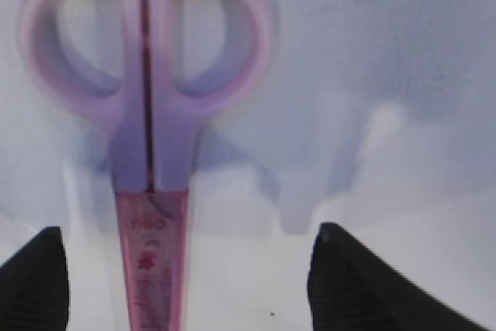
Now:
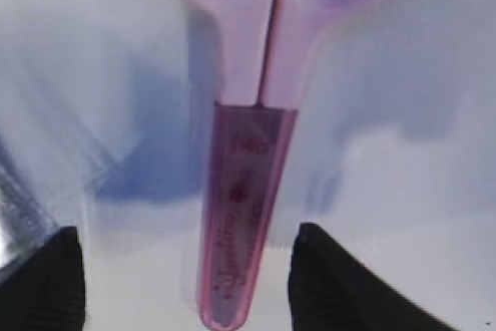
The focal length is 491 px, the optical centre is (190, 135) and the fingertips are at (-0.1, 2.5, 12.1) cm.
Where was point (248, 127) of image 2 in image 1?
[144, 209]
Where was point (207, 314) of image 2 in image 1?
out of view
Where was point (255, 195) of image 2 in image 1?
[162, 262]
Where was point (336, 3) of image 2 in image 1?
[204, 102]
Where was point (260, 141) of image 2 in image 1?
[157, 219]
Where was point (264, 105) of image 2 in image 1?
[155, 189]
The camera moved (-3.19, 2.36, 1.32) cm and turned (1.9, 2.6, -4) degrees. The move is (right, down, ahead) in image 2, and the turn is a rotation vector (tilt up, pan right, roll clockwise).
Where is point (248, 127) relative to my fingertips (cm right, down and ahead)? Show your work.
Same point in image 1: (144, 209)
Lens distortion: small
Without the rotation = (144, 209) rotated by (-1.9, -2.6, 4) degrees = (115, 222)
Shift in x = 115 - 248 = -133 px
Pixels from centre = 115 - 190 = -75 px
Depth = (focal length * move right - pixels from centre * move ahead) / shift = (491 * (-3.19) - (-75) * 1.32) / (-133) = (-1566.29 - (-99)) / (-133) = -1467.29 / (-133) = 11.0 cm
Right of the camera = (x - centre x) * depth / focal length = (248 - 190) * 11.0 / 491 = 1.3 cm
Down from the camera = (y - centre y) * depth / focal length = (127 - 135) * 11.0 / 491 = -0.2 cm
Offset = (right, down, depth) - fingertips = (1.3, -0.2, 11.0) - (-0.1, 2.5, 12.1) = (1.4, -2.7, -1.1) cm
Would the fingertips close on that exact spot? no
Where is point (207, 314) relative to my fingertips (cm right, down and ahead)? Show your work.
Same point in image 1: out of view, so can't triangulate
Depth ~ 13.6 cm
Right of the camera = (x - centre x) * depth / focal length = (207 - 190) * 13.6 / 491 = 0.5 cm
Down from the camera = (y - centre y) * depth / focal length = (314 - 135) * 13.6 / 491 = 5.0 cm
Offset = (right, down, depth) - fingertips = (0.5, 5.0, 13.6) - (-0.1, 2.5, 12.1) = (0.6, 2.5, 1.5) cm
Would the fingertips close on that exact spot? no
